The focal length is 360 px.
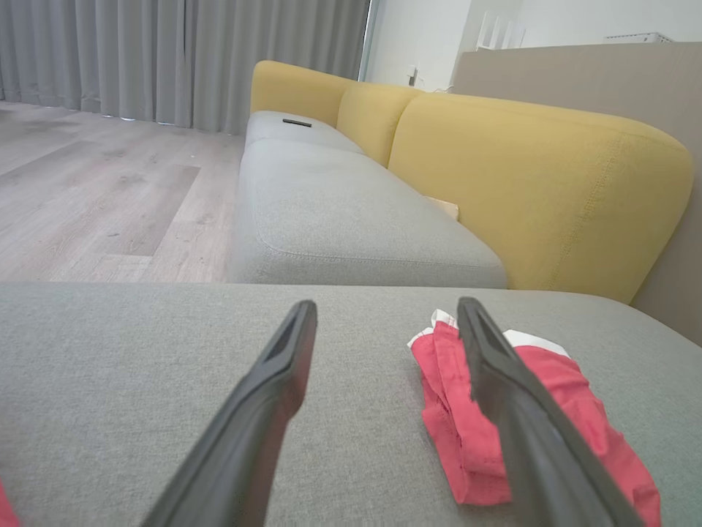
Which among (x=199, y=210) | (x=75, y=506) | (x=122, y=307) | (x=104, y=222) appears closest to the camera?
(x=75, y=506)

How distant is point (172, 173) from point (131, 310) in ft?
6.290

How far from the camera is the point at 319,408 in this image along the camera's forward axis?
265 mm

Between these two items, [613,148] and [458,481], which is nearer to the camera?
[458,481]

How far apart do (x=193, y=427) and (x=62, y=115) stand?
360.7cm

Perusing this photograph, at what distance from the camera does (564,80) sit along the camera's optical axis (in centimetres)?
109.5

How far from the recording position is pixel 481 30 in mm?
1675

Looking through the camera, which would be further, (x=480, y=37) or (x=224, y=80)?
(x=224, y=80)

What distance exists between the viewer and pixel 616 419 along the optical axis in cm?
29.9

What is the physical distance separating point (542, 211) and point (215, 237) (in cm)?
112.9

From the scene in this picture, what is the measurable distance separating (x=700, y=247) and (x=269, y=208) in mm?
936

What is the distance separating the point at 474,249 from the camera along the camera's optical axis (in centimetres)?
77.7

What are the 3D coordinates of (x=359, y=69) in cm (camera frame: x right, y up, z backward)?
(8.6, 185.4, -347.5)

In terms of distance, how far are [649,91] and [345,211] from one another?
0.827 metres

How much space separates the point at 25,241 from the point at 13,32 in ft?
9.350

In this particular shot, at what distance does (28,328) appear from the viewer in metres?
0.307

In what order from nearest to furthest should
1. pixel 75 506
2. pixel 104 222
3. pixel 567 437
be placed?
1. pixel 567 437
2. pixel 75 506
3. pixel 104 222

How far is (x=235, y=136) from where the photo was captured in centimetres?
335.6

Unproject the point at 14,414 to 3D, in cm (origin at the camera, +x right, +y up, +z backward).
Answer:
(-21.0, -9.4, -22.8)

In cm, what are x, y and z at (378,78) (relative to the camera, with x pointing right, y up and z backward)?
(22.5, 148.8, -291.8)

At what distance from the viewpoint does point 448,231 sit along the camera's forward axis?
32.71 inches

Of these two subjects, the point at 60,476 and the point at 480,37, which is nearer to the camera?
the point at 60,476

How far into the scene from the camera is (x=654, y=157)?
2.103 ft
